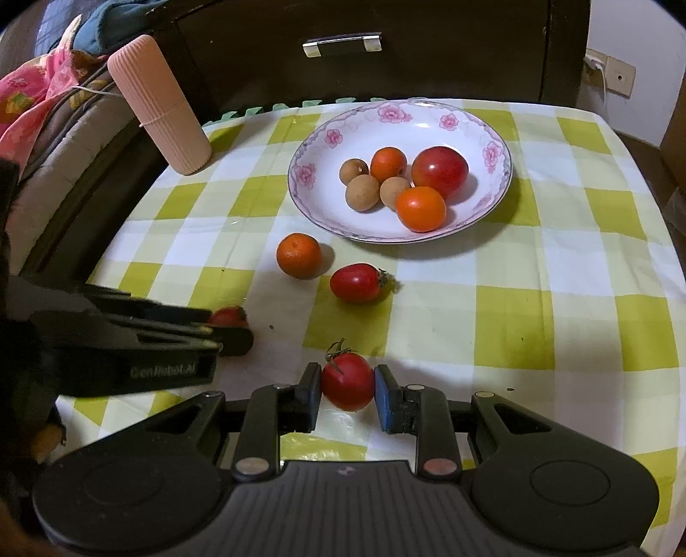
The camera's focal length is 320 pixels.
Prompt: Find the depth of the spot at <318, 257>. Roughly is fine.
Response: 23 cm.

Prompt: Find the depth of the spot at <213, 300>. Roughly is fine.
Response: 24 cm.

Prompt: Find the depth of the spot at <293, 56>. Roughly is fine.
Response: 31 cm.

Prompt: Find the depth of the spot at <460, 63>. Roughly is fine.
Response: 27 cm.

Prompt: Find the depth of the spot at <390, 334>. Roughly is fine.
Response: 20 cm.

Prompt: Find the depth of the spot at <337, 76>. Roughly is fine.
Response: 32 cm.

